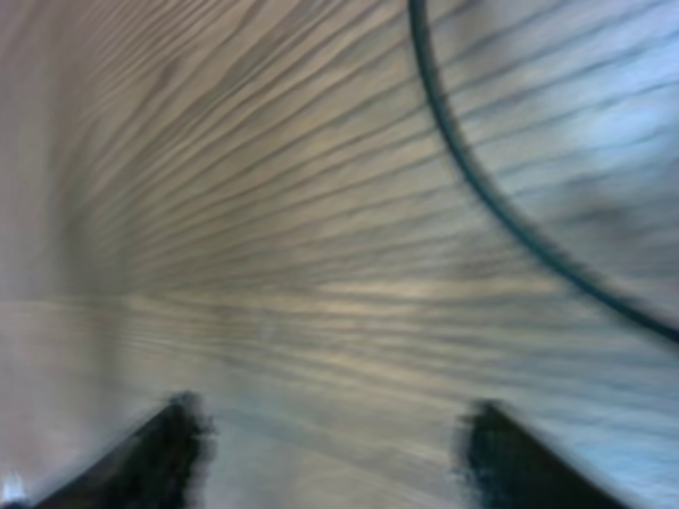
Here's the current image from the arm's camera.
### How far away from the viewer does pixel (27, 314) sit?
Pixel (27, 314) sits 50.6 centimetres from the camera.

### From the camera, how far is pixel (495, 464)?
In camera coordinates, pixel (495, 464) has a depth of 8.0 centimetres.

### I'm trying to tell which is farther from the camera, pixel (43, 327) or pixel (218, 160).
Out of pixel (43, 327) and pixel (218, 160), the one further from the camera is pixel (43, 327).

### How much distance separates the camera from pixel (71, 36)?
From the lens, pixel (71, 36) is about 28.7 centimetres away.

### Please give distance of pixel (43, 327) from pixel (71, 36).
A straight line from pixel (43, 327) to pixel (71, 36) would be 31.7 centimetres long.

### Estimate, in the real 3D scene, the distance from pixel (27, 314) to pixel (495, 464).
Measured point to point, pixel (27, 314) and pixel (495, 464) are 56.6 centimetres apart.

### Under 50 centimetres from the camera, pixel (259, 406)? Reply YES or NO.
YES

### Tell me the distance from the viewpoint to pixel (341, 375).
The camera is separated from pixel (341, 375) by 20.1 centimetres.

